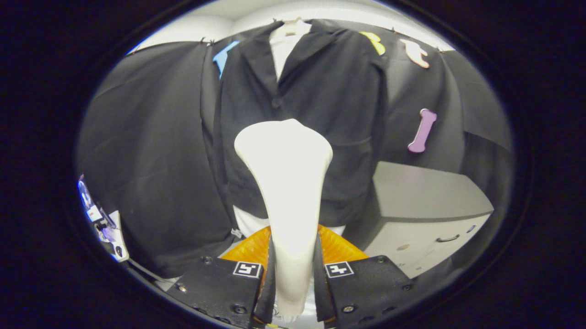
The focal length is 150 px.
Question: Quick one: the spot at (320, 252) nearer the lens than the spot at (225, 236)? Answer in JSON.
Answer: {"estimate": true}

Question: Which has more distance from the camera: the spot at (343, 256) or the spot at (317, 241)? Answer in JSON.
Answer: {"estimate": "spot at (317, 241)"}

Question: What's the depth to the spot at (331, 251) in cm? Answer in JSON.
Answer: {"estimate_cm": 9}

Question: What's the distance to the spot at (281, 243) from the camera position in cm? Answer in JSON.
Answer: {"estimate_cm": 10}

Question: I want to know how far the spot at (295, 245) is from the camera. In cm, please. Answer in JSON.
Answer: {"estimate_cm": 10}

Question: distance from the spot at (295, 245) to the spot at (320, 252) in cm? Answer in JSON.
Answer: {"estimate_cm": 2}

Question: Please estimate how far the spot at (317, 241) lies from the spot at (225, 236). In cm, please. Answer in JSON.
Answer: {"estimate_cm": 36}

